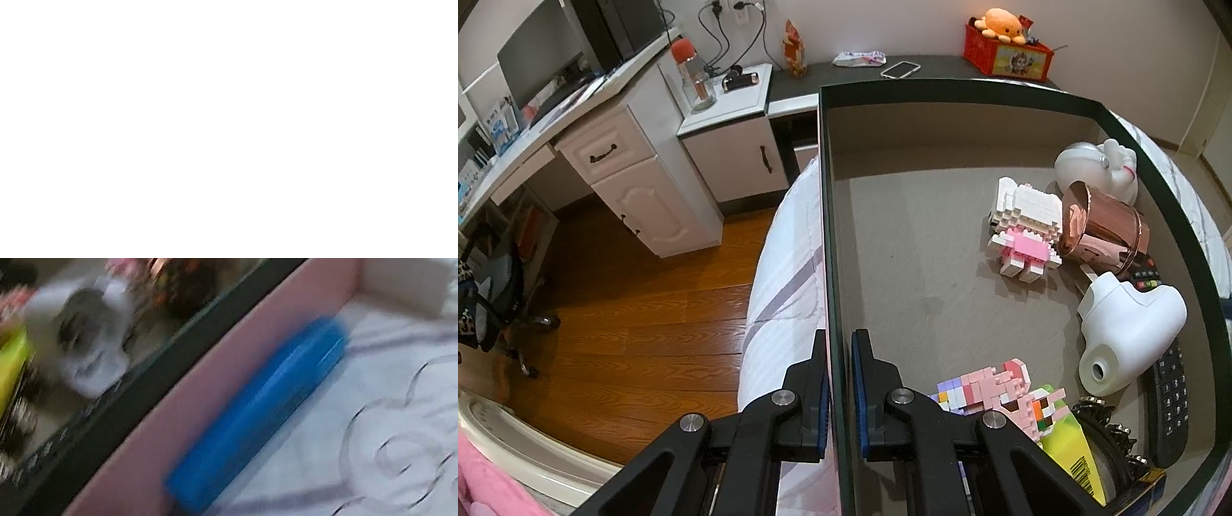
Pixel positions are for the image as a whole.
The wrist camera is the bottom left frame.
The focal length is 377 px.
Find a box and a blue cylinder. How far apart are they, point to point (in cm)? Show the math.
Box: at (169, 439), depth ≈ 11.5 cm
Blue cylinder: at (258, 420), depth ≈ 13.3 cm
Offset in the image plane ≈ 2.8 cm
Depth offset = 13.3 − 11.5 = 1.8 cm
Distance = √(offset in the image plane² + depth offset²) = √(2.8² + 1.8²) = 3.3 cm
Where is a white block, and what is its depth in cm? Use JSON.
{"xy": [407, 272], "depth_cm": 17.3}
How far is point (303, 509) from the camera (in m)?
0.130
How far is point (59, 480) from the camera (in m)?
0.086
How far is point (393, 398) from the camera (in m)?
0.151
